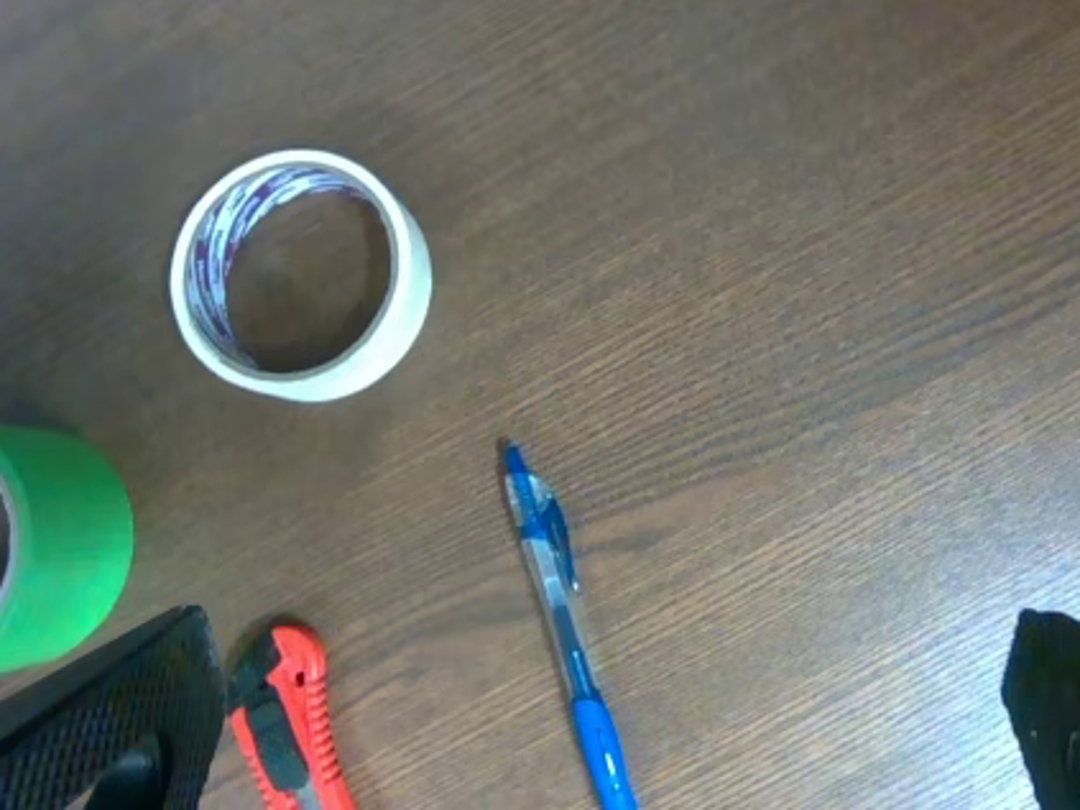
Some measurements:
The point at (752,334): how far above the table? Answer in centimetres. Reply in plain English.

Relative to the table, the height of the point at (752,334) is 0.0 centimetres.

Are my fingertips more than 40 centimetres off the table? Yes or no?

no

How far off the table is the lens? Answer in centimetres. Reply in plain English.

The camera is 30.0 centimetres above the table.

